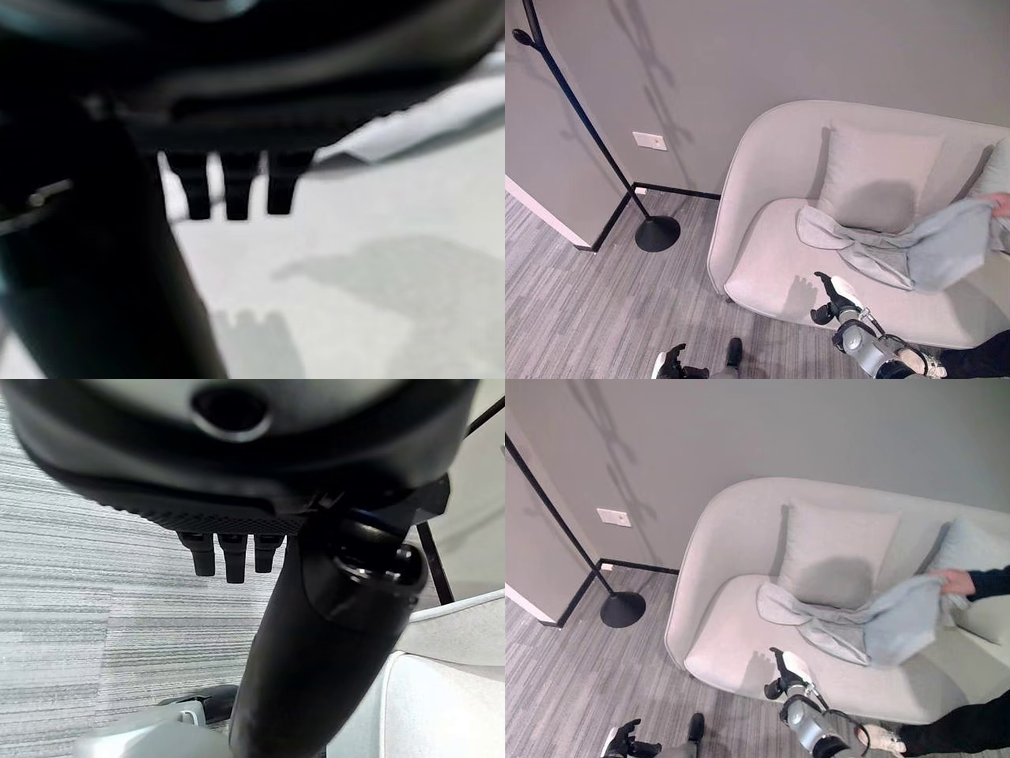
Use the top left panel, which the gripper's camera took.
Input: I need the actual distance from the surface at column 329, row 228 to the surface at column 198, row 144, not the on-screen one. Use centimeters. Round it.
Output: Estimated: 26 cm.
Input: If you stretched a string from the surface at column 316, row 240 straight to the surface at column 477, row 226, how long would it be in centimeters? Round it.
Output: I get 12 cm.
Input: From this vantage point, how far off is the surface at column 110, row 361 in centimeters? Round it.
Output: The surface at column 110, row 361 sits about 8 cm away.
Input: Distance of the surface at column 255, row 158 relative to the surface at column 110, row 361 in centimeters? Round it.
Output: Straight line: 6 cm.
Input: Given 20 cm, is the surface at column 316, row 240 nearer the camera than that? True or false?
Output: false
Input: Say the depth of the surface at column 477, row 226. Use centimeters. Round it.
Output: About 29 cm from the camera.
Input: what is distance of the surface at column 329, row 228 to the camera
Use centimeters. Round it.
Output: 32 cm.
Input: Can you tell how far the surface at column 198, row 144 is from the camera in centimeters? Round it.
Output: Somewhere near 8 cm.
